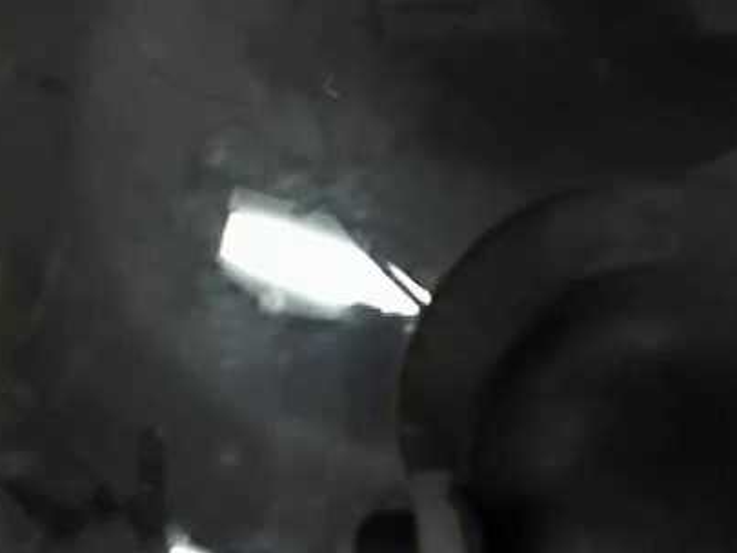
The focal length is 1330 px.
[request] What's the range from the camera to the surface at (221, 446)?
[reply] roughly 22.2cm
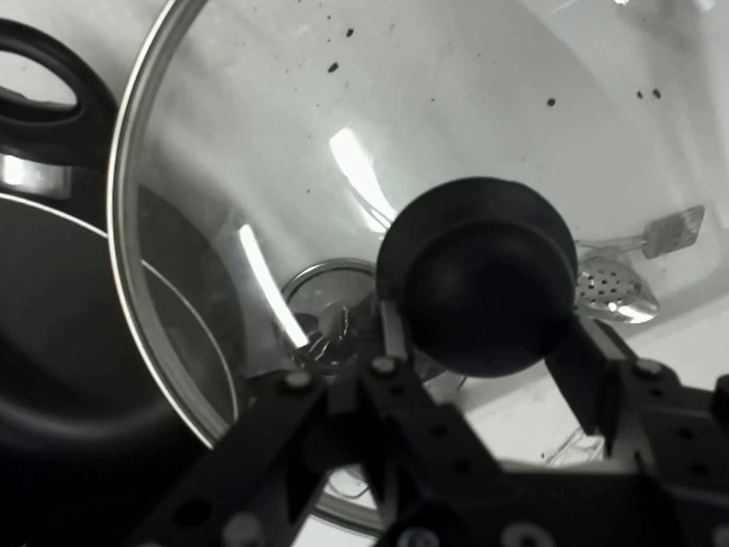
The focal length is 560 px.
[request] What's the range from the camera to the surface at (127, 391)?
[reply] roughly 43.1cm
